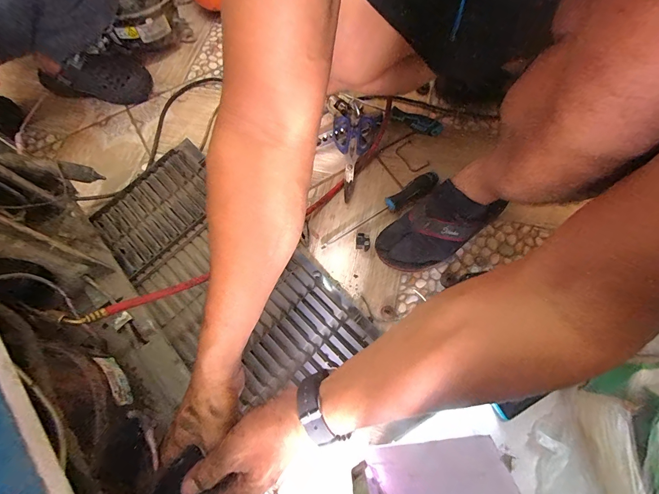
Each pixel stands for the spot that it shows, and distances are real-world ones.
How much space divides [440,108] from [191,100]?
55.0 centimetres

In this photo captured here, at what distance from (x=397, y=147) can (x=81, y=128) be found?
2.272 ft

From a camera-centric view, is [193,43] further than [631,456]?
Yes

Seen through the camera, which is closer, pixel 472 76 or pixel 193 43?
pixel 472 76

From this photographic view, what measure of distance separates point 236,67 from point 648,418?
17.67 inches

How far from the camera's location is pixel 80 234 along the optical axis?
0.492 metres

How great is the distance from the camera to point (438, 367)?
0.239m

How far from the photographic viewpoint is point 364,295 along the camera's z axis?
551mm

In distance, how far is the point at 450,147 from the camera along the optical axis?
649 millimetres

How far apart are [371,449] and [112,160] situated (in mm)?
722

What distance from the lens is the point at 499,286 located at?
0.241 metres

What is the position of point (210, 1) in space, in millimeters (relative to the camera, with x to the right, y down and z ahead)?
(-281, -580, 750)

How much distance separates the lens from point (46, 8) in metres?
0.492

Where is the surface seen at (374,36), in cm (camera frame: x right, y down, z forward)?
(6.3, -29.3, 44.3)

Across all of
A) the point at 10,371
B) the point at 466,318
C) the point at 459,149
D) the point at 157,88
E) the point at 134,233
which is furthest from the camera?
the point at 157,88

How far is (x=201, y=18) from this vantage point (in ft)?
2.600

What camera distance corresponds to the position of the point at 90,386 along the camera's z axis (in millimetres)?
298

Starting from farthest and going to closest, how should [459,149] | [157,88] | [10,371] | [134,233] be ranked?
[157,88], [459,149], [134,233], [10,371]

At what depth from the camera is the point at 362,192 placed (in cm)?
62.4

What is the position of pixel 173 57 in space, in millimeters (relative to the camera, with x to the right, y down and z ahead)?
(-375, -456, 764)

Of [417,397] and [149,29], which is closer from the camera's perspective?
[417,397]

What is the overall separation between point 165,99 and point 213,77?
0.119m

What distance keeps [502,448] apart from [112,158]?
841 millimetres
